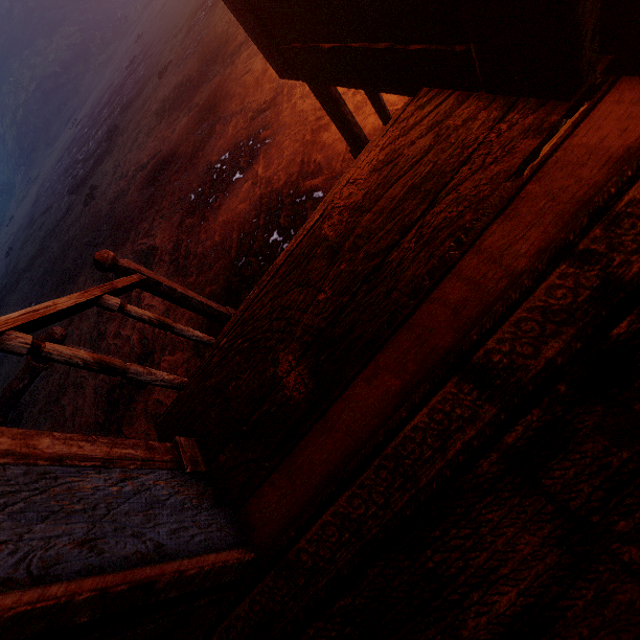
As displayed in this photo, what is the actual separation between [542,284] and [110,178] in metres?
9.11

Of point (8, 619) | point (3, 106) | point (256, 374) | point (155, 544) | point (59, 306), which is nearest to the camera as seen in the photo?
point (8, 619)

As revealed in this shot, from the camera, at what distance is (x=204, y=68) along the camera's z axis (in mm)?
6140

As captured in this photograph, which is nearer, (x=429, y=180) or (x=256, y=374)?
(x=429, y=180)

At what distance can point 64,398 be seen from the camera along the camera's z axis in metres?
4.37

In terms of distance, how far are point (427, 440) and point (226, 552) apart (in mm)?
587

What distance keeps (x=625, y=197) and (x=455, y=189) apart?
0.35 metres

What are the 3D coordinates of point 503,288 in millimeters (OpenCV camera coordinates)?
(430, -76, 791)

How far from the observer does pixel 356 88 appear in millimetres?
1430

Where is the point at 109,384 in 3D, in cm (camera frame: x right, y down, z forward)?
(-243, 74, 383)

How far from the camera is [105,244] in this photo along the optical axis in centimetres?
590

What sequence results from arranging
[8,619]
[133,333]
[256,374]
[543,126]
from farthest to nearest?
[133,333]
[256,374]
[543,126]
[8,619]

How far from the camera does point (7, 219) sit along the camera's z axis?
56.2 feet

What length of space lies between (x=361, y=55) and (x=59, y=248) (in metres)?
9.27

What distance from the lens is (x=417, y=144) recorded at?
1.04m

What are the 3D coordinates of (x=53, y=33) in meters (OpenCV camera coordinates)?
(-15.81, -16.99, 19.37)

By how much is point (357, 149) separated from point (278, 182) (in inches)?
46.1

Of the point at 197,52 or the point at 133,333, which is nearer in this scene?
the point at 133,333

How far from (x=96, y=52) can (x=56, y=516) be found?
24846mm

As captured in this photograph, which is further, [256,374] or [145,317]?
[145,317]

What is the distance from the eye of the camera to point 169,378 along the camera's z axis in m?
1.38

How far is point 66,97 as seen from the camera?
58.3 ft

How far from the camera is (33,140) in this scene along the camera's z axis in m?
18.4
